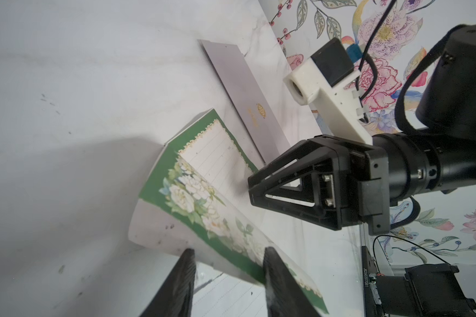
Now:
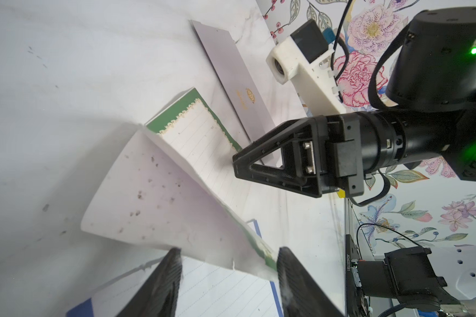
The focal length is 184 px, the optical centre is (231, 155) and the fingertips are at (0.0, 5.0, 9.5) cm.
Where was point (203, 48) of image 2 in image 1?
[213, 68]
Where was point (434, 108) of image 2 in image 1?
out of view
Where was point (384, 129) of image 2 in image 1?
[414, 155]
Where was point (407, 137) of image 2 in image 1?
[443, 163]
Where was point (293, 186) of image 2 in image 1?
[311, 217]
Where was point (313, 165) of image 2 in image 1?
[333, 198]
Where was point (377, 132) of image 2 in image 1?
[406, 158]
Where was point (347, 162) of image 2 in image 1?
[372, 200]
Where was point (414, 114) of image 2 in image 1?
[451, 140]
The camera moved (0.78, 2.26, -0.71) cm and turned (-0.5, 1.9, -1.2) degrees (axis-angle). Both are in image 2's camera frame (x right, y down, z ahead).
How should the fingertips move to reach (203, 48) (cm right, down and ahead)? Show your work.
In image 1: (213, 68)
Lens distortion: small, but non-square pixels can throw off triangulation
Estimated depth ≈ 24.1 cm
Right of the camera ≈ -3.7 cm
Down from the camera ≈ -13.1 cm
Offset = (right, down, depth) - fingertips = (-3.7, -13.1, 24.1) - (0.0, 5.0, 9.5) = (-3.7, -18.1, 14.6) cm
Between the fingers? no
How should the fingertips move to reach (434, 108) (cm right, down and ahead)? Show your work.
In image 1: out of view, so can't triangulate
Estimated depth ≈ 14.0 cm
Right of the camera ≈ 15.6 cm
Down from the camera ≈ -3.3 cm
Offset = (right, down, depth) - fingertips = (15.6, -3.3, 14.0) - (0.0, 5.0, 9.5) = (15.6, -8.3, 4.5) cm
Between the fingers? no
